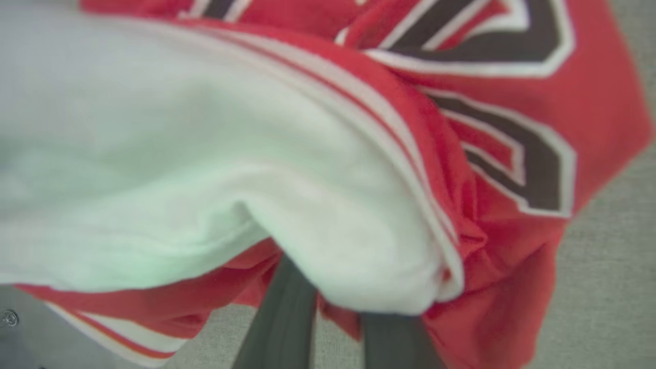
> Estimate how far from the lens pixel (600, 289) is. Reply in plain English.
Around 100 millimeters.
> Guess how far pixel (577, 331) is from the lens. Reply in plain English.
Looks like 105 millimeters.
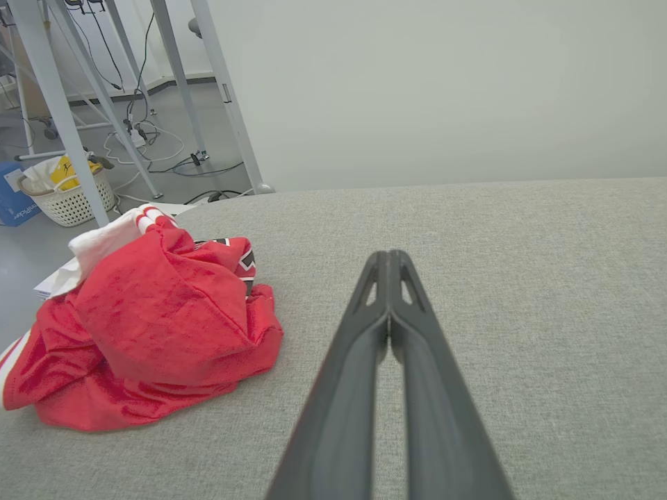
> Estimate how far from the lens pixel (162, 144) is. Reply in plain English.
Around 1845 millimeters.
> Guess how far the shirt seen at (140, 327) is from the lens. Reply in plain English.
Looks like 202 millimeters.
